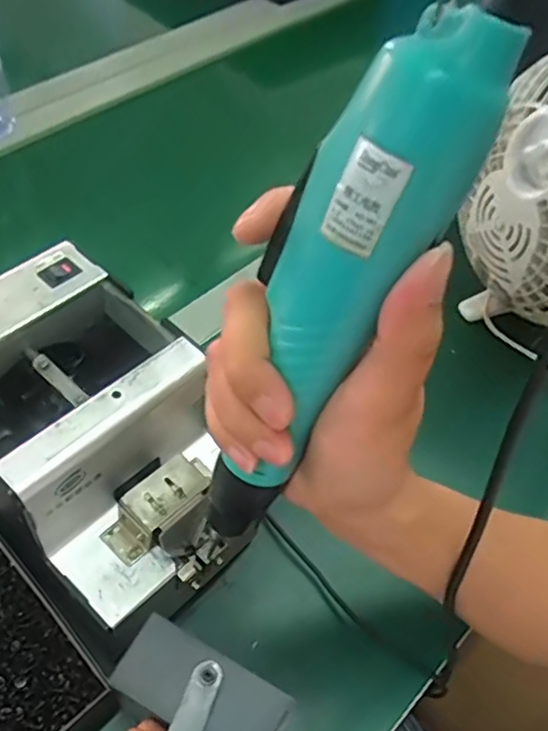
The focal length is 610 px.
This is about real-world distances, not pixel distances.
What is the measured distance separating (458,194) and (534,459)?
1.546 feet

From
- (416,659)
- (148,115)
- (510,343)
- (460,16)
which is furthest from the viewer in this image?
(148,115)

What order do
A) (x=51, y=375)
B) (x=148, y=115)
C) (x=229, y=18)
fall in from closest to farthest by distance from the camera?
1. (x=51, y=375)
2. (x=148, y=115)
3. (x=229, y=18)

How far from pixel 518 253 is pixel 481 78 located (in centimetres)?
36.4

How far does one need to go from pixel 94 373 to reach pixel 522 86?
37.5 cm

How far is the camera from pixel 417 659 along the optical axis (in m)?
0.38

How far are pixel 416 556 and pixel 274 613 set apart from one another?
139mm

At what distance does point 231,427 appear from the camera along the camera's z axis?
0.753ft

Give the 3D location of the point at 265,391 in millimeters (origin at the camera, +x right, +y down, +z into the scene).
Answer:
(-4, 11, 214)

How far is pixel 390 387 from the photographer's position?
203 millimetres

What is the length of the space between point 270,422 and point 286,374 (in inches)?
0.70

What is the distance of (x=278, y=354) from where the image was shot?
8.52 inches

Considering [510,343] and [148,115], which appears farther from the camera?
[148,115]

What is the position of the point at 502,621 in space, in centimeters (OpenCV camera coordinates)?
(13.1, 14.9, 34.4)

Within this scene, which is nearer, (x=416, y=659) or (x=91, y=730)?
(x=91, y=730)

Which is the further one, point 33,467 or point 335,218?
point 33,467

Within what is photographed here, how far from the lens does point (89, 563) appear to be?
303 mm

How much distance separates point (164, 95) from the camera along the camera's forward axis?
2.584 ft

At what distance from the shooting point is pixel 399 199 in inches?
6.95

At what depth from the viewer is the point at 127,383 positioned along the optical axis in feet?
0.99

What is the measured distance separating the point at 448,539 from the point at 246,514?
9.4 cm

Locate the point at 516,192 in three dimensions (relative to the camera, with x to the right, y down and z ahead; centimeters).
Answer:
(17.4, -12.0, 48.9)

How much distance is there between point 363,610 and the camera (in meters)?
0.40
